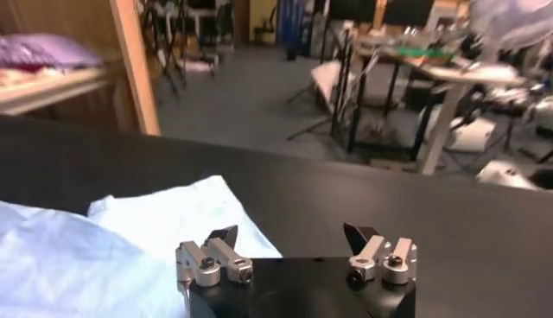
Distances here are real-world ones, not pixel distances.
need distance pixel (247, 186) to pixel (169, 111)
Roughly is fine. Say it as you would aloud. two hundred seventy-eight centimetres
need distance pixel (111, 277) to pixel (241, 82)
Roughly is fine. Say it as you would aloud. three hundred eighty-eight centimetres
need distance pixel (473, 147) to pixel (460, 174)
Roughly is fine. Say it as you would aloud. forty-six centimetres
